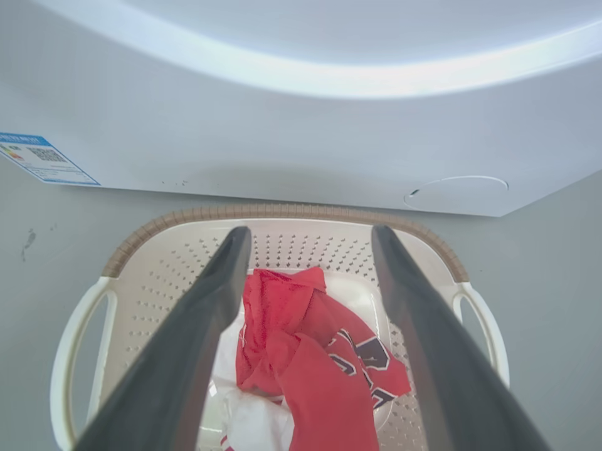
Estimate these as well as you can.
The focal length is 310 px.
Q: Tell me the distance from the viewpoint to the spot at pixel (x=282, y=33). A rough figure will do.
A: 193 millimetres.
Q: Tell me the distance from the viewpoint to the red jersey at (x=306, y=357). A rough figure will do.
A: 289 millimetres.
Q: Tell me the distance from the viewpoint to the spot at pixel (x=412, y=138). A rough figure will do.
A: 256 millimetres.
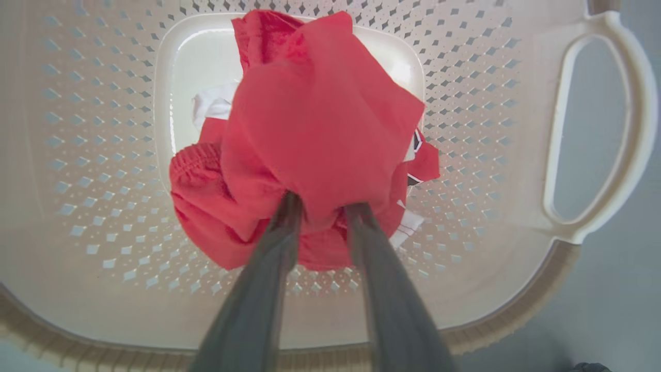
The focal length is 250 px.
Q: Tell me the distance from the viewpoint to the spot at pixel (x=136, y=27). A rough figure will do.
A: 172 millimetres.
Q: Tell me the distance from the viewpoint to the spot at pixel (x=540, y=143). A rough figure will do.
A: 161 millimetres.
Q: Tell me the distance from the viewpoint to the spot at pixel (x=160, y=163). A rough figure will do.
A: 218 millimetres.
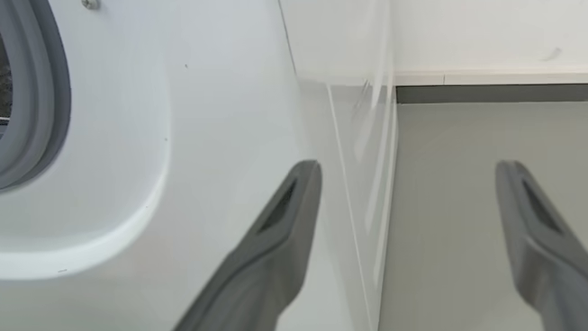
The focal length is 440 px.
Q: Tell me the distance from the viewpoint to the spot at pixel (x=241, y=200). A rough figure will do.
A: 302 millimetres.
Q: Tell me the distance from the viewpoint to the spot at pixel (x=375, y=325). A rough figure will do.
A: 546 millimetres.
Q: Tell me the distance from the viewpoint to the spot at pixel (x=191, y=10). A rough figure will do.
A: 217 millimetres.
